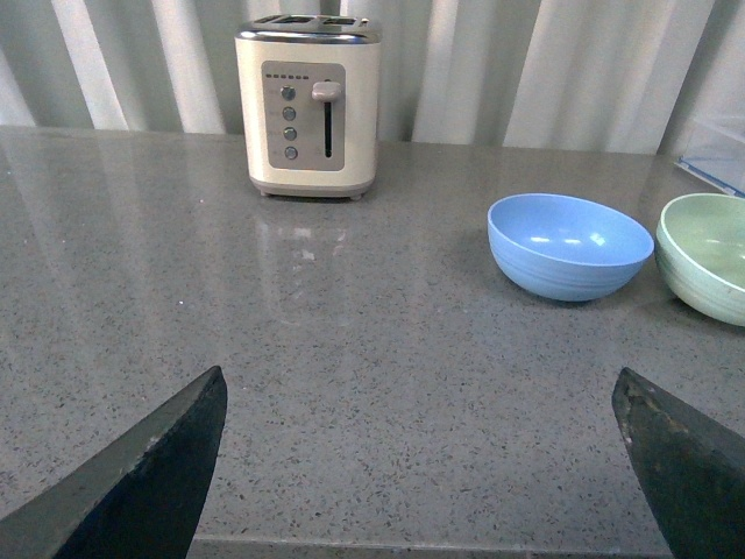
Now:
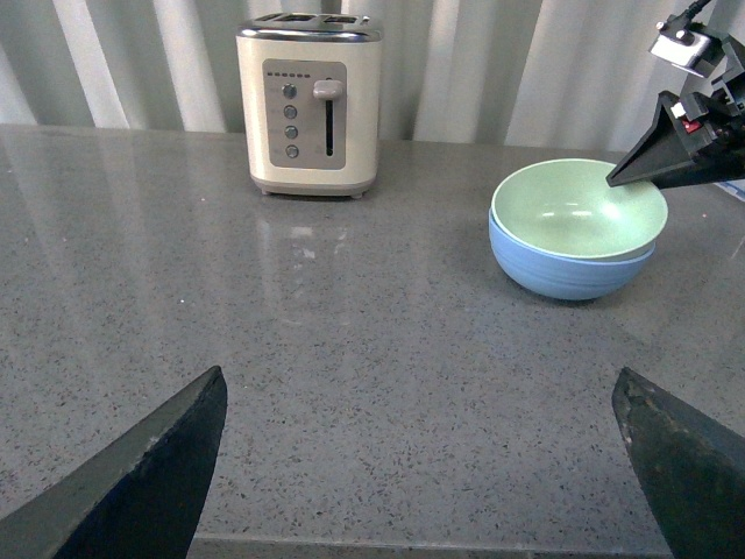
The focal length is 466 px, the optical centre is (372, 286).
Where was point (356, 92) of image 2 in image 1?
[355, 94]
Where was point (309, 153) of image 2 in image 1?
[308, 154]
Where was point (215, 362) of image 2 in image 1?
[215, 363]
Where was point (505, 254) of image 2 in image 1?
[505, 256]
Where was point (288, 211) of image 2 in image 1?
[287, 212]
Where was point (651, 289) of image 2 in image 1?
[649, 290]
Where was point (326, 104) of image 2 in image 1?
[325, 105]
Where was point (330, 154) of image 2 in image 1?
[328, 155]
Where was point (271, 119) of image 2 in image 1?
[270, 121]
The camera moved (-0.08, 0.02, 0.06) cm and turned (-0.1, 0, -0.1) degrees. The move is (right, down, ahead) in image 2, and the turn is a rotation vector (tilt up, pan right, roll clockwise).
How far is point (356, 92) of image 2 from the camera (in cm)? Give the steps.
Same point in image 1: (355, 94)
Lens distortion: small
Corrected for the turn = (355, 94) rotated by (0.1, 0, 0.1) degrees = (355, 93)
Disparity in x = 355 - 356 = -1 px, too small to triangulate
Estimated depth ≈ 47.5 cm
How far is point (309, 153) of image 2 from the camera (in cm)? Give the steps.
Same point in image 1: (308, 154)
Lens distortion: small
Corrected for the turn = (308, 154) rotated by (0.1, 0, 0.1) degrees = (308, 153)
Disparity in x = 308 - 309 = -1 px, too small to triangulate
Estimated depth ≈ 50.8 cm
